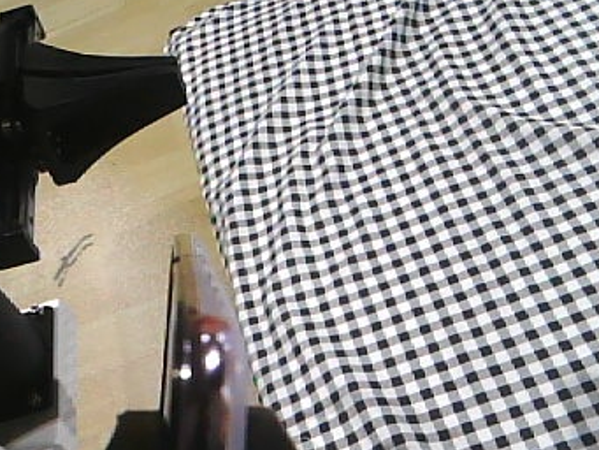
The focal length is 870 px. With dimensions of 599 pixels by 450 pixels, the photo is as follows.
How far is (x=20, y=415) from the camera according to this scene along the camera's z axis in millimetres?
514

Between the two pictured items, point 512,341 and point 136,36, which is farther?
point 136,36

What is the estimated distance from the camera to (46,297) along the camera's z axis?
1.68 m

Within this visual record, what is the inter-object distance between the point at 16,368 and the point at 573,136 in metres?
0.63

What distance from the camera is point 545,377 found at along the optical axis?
0.76 metres

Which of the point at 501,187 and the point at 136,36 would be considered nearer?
the point at 501,187

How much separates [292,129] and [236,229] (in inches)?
5.98

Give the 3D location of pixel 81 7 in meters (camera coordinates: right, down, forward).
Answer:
(-0.597, -0.597, 2.366)

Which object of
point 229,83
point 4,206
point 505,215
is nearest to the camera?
point 4,206

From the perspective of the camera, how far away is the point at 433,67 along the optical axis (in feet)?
3.44

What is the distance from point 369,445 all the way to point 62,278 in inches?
42.74

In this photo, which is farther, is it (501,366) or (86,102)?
(501,366)

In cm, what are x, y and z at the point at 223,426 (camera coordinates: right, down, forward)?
(-0.9, 2.4, 10.1)

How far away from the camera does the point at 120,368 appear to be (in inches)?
59.63

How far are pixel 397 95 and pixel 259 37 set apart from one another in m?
0.25

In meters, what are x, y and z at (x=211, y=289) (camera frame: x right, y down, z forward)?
(-0.013, 0.009, 0.124)

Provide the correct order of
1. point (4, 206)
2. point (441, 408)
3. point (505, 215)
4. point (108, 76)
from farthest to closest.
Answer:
point (505, 215)
point (441, 408)
point (108, 76)
point (4, 206)

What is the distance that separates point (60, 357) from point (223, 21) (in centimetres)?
79.9

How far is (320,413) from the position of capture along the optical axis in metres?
0.80

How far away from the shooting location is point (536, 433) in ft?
2.38

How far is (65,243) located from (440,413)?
1178 millimetres

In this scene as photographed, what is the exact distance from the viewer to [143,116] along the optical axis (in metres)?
0.41

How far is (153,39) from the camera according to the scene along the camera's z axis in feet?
7.09
